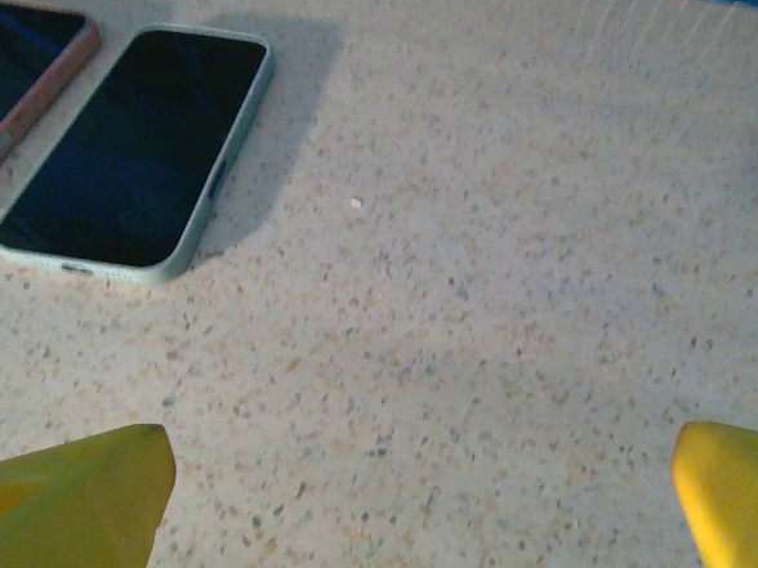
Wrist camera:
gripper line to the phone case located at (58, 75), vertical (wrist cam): Up 4.7 cm.
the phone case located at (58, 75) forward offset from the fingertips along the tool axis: 19.0 cm.
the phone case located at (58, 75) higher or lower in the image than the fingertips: Higher.
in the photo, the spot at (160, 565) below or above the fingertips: Below.
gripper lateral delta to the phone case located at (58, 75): Left 17.6 cm.
